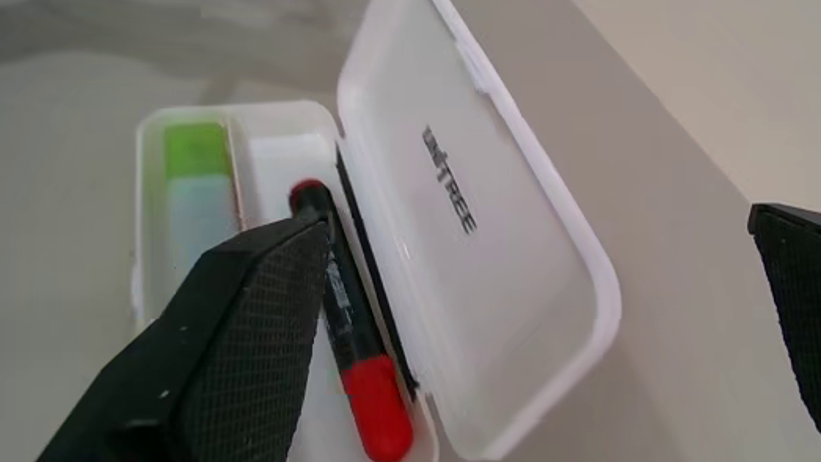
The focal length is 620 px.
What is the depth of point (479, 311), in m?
0.201
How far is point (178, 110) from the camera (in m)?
0.288
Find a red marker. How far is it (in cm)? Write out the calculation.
Pixel: (368, 374)
Edge pixels: (328, 329), (373, 314)
Size in the image = √((373 − 328)² + (329 − 314)²) = 47 px
Real size ≈ 1.7 cm
Depth = focal length × real size / size in the image = 620 × 1.7 / 47 = 22.4 cm
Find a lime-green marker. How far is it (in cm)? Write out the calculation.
Pixel: (204, 220)
Edge pixels: (167, 206), (236, 204)
Size in the image = √((236 − 167)² + (206 − 204)²) = 69 px
Real size ≈ 2.7 cm
Depth = focal length × real size / size in the image = 620 × 2.7 / 69 = 24.3 cm
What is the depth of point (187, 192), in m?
0.258
